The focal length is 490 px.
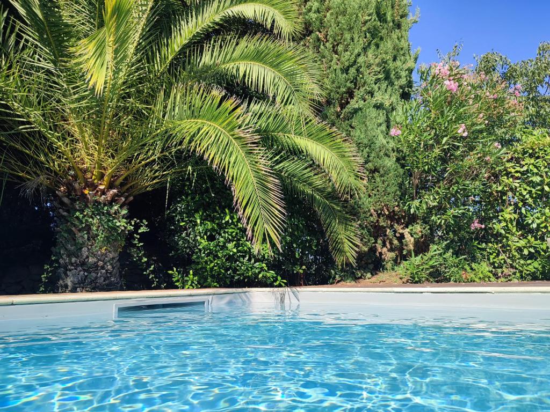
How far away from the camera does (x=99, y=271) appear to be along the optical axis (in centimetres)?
725

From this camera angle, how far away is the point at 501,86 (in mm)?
9484

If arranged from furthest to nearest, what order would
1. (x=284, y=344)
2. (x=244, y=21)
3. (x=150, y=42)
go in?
(x=244, y=21) → (x=150, y=42) → (x=284, y=344)

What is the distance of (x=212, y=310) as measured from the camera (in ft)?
23.7

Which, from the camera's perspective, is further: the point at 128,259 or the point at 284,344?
the point at 128,259

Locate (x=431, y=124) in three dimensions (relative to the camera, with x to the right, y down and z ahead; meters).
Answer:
(2.77, -1.45, 8.70)

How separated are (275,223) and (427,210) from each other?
10.5 ft

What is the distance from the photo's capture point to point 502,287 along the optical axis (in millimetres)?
6434

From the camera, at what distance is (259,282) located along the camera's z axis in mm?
8734

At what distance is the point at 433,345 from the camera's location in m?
4.48

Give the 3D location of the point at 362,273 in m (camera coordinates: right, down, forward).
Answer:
(1.62, 1.26, 9.12)

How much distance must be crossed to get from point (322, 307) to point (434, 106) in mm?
4133

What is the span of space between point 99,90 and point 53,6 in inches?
59.6

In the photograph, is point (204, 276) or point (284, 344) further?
point (204, 276)

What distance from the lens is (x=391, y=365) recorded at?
3721mm

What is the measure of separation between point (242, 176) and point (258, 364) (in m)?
3.36

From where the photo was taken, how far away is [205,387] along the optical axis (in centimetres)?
316

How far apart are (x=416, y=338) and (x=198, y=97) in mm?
4171

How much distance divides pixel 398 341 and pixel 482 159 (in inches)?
202

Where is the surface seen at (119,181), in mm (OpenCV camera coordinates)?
(-2305, -370, 7293)

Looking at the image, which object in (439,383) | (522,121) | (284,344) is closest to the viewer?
(439,383)

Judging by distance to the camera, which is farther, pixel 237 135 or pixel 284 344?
pixel 237 135

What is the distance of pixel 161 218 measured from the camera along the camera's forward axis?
31.6ft
